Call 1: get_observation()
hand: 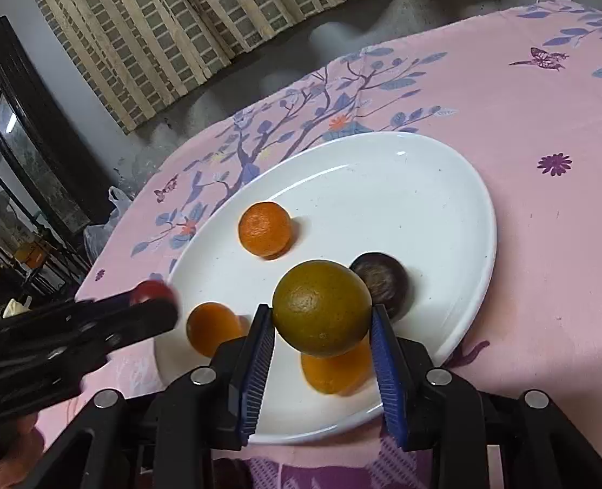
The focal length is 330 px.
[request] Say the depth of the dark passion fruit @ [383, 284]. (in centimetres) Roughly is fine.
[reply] 17 centimetres.
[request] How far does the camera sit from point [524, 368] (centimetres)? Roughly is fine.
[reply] 12 centimetres.
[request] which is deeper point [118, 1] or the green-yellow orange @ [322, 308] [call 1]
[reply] Point [118, 1].
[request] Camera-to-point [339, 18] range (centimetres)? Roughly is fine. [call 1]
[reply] 81 centimetres.
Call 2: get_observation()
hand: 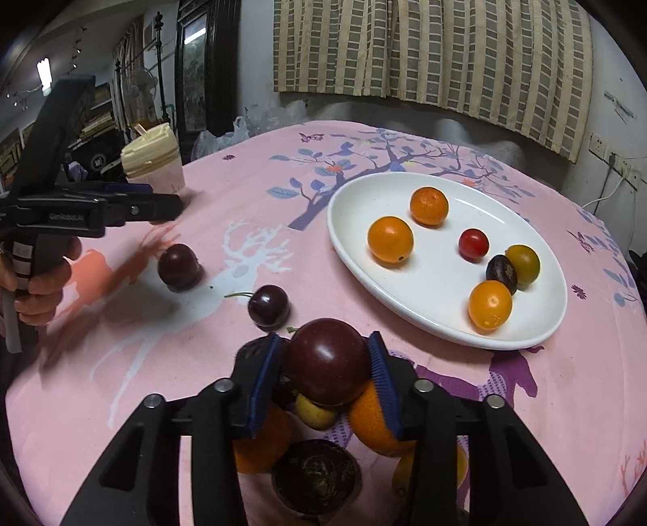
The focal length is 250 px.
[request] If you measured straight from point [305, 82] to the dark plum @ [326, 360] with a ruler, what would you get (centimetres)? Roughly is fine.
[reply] 123 centimetres.
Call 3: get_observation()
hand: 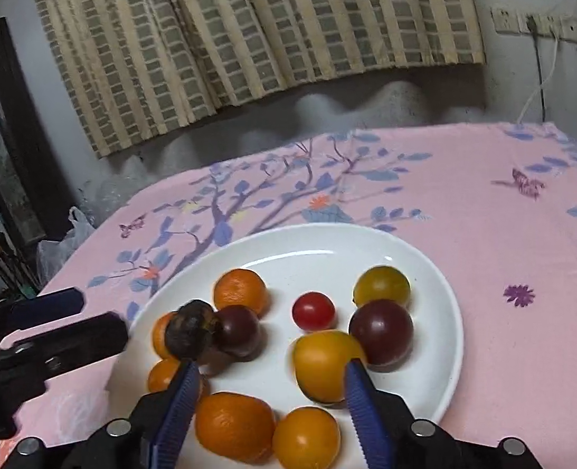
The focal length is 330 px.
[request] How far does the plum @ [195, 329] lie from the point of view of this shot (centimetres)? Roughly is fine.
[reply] 19 centimetres.
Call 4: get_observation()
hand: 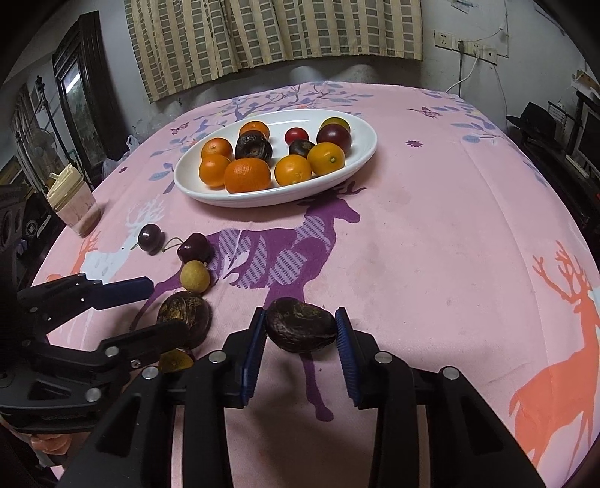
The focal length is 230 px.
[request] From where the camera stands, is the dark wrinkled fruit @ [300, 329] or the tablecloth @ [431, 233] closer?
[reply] The dark wrinkled fruit.
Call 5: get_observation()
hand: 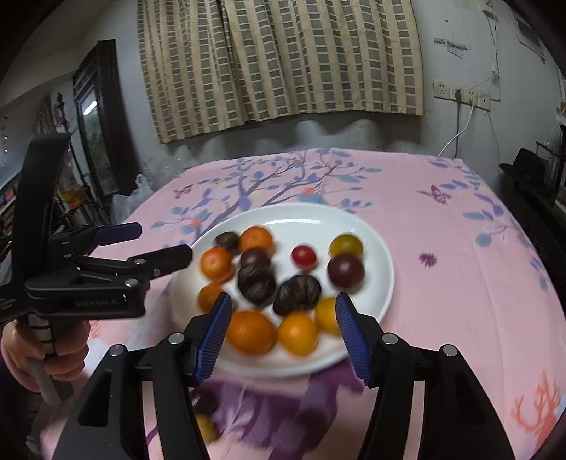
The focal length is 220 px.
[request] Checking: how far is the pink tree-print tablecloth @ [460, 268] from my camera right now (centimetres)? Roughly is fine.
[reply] 20 centimetres.
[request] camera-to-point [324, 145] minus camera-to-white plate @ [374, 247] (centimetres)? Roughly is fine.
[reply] 72 centimetres.
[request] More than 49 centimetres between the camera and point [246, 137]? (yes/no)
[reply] Yes.
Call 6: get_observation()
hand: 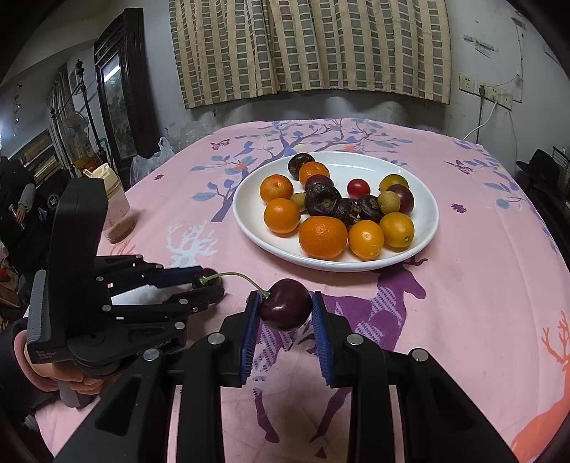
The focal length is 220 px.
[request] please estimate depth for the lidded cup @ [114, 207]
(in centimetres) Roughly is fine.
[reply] 27 centimetres.
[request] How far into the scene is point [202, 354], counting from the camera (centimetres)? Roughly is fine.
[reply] 7 centimetres.
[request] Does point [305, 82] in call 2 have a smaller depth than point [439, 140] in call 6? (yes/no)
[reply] No.
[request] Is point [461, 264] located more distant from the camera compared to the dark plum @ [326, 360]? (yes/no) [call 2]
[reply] Yes.
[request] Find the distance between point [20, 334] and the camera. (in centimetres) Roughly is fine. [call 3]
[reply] 34 centimetres.
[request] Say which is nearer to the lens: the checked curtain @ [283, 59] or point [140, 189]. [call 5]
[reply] The checked curtain @ [283, 59].
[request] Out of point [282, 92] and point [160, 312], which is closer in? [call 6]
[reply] Point [160, 312].
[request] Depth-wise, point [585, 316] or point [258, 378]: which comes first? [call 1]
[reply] Point [258, 378].
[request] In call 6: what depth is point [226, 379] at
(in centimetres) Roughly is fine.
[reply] 6 centimetres.
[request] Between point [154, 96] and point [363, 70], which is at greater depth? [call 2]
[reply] Point [154, 96].
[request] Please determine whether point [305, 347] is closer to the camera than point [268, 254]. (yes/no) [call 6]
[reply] Yes.
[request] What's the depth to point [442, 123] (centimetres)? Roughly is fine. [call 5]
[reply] 70 centimetres.
